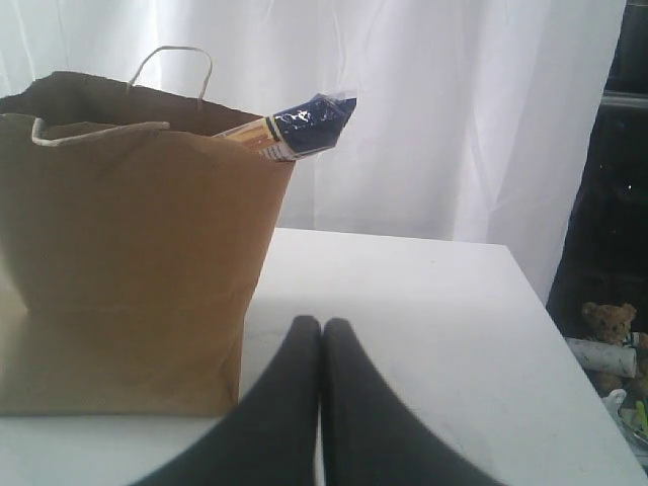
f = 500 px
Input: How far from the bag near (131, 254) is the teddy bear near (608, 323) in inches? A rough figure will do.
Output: That's roughly 59 inches.
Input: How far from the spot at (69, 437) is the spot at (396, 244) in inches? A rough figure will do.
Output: That's roughly 19 inches.
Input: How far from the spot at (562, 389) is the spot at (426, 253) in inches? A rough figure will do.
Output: That's roughly 11 inches.
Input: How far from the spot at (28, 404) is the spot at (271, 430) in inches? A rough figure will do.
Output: That's roughly 17 inches.
